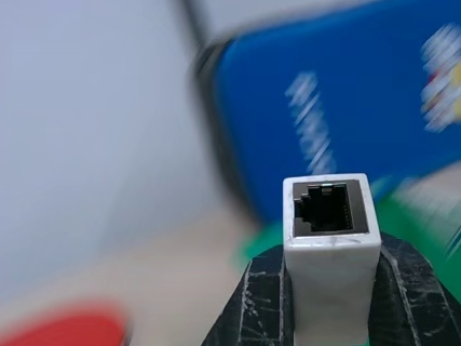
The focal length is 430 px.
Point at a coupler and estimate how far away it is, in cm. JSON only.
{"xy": [331, 251], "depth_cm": 7.9}
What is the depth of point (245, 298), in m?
0.072
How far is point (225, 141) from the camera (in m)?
0.383
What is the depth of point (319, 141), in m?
0.392
